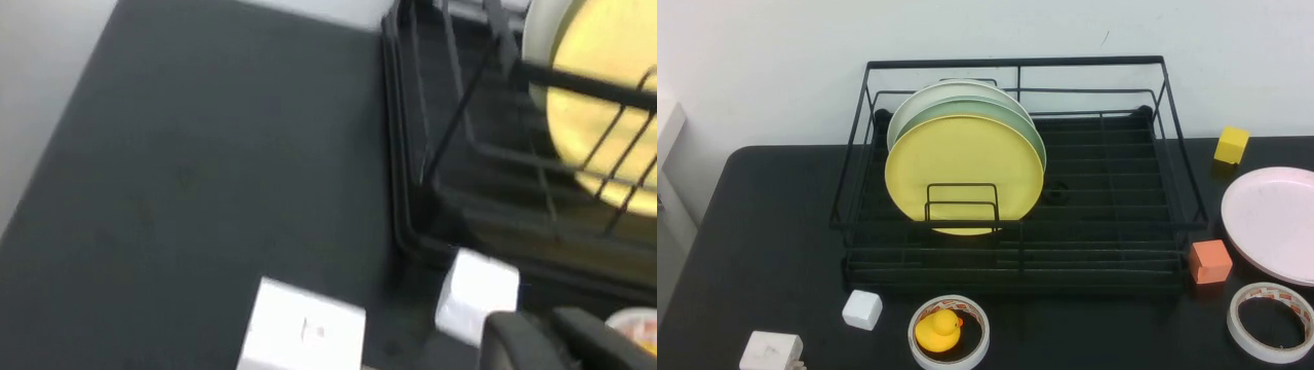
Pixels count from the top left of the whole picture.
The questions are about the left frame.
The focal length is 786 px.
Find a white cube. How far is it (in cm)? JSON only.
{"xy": [477, 296], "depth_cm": 41.5}
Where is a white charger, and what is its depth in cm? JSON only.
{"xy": [303, 349], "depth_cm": 35.5}
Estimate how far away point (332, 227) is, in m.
0.475
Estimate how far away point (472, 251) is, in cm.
45.8
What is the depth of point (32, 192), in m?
0.446
